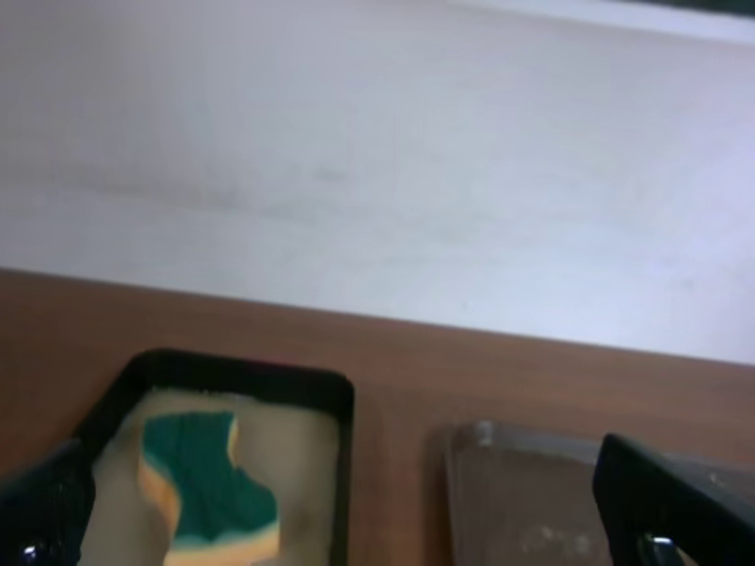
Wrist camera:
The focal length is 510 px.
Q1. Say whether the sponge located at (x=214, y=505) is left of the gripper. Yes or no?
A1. yes

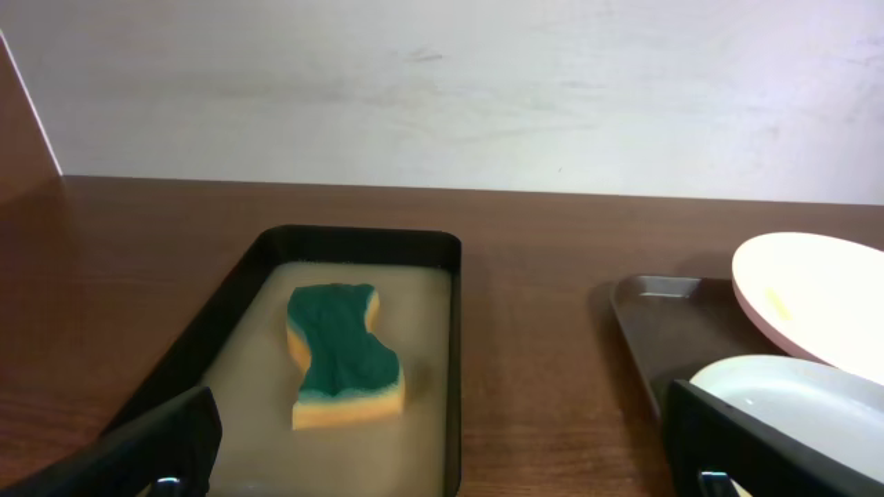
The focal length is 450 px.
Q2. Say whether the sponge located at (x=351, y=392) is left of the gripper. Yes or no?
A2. yes

